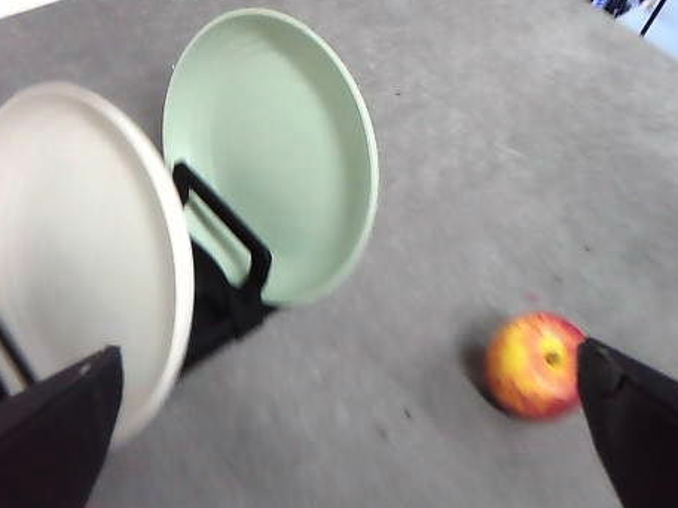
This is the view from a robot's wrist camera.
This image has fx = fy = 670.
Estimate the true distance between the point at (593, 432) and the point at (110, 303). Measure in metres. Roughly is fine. My estimate is 0.34 metres.
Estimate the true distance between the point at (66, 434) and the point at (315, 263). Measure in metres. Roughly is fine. My estimate is 0.37 metres.
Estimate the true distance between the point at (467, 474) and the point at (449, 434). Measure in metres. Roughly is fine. My estimate is 0.03 metres.
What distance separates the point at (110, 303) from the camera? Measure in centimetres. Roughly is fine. It's 41 centimetres away.
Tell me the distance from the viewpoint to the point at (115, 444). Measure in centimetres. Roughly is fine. Around 44 centimetres.
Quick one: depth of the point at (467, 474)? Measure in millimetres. Close to 473 millimetres.
